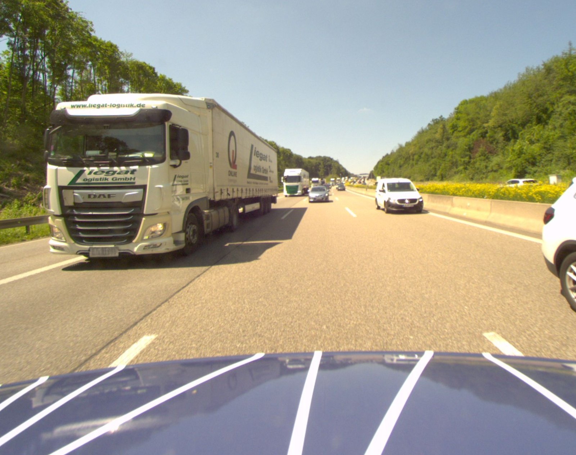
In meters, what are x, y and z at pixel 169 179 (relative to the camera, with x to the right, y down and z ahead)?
(-2.35, -0.99, 6.79)

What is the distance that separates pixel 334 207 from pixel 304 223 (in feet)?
25.7

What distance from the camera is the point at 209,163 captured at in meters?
9.11

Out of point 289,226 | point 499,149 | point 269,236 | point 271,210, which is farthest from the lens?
point 499,149

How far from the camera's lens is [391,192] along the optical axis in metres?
17.3

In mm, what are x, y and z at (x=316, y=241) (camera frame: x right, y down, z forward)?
(852, 385, 9475)

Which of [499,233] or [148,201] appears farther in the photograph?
[148,201]

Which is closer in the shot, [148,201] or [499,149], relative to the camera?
[148,201]

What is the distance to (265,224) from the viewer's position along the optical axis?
1425 cm

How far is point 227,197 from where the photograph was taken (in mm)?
10573

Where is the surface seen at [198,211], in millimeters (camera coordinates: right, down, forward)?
(-2125, -425, 8152)

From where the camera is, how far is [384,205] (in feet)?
55.3

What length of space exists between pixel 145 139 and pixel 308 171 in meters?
50.7

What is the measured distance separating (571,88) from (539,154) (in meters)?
11.5

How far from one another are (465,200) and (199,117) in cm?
1098

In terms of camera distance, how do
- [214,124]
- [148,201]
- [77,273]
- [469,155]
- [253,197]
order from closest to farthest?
[148,201] < [77,273] < [214,124] < [253,197] < [469,155]

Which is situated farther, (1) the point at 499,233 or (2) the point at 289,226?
(2) the point at 289,226

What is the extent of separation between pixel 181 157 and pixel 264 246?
3302mm

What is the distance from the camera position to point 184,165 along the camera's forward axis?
22.2ft

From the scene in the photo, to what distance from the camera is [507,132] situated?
70.6 m

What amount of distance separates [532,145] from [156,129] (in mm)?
66692

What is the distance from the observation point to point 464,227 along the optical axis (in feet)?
36.3

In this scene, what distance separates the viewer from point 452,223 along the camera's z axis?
11879 millimetres
